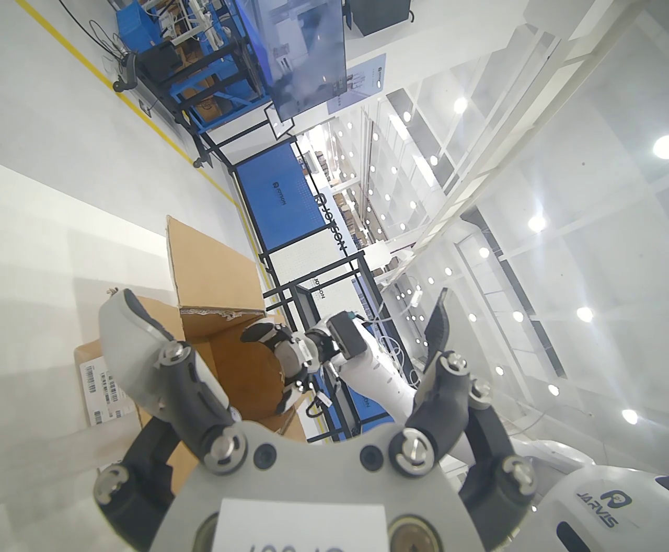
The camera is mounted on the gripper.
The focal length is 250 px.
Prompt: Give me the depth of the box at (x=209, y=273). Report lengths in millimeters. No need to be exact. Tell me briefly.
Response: The camera depth at the box at (x=209, y=273) is 385 mm.

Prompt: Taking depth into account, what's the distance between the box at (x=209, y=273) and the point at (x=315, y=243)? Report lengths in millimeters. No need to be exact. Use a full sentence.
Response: The estimated distance from the point at (x=315, y=243) to the box at (x=209, y=273) is 3108 mm.

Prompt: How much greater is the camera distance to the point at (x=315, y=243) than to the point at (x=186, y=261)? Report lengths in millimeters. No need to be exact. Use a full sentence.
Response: The camera's distance to the point at (x=315, y=243) is greater than its distance to the point at (x=186, y=261) by 3119 mm.

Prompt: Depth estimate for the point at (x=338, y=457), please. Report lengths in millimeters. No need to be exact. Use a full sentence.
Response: Relative to the camera, the point at (x=338, y=457) sits at a depth of 57 mm.

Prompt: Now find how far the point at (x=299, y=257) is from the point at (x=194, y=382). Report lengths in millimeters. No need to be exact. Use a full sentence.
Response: Measured point to point, the point at (x=194, y=382) and the point at (x=299, y=257) are 3422 mm apart.

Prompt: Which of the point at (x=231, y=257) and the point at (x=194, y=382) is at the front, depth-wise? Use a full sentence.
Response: Between the point at (x=231, y=257) and the point at (x=194, y=382), the one that comes first in depth is the point at (x=194, y=382).

